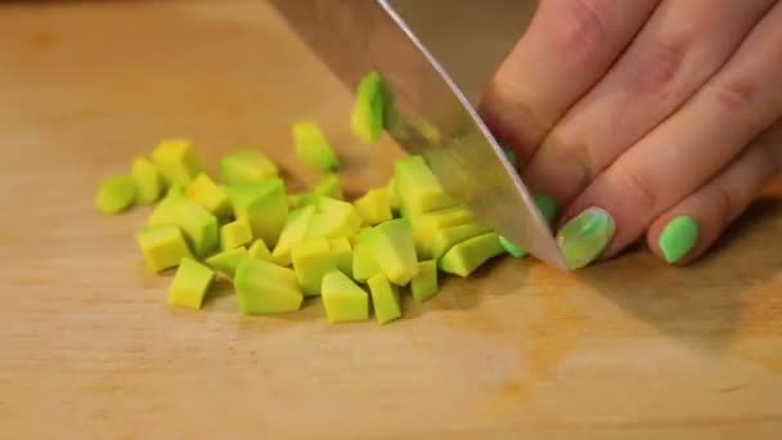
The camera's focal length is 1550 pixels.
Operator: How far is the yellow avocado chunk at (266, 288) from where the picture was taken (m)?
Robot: 0.379 m.
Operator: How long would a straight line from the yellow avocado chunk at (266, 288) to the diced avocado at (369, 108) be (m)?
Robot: 0.059 m.
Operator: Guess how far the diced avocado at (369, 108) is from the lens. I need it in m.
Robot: 0.406 m.
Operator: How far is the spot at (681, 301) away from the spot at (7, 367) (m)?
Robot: 0.163 m.
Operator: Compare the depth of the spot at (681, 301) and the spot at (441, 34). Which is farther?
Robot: The spot at (441, 34).
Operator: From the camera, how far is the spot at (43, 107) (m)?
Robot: 0.468 m.
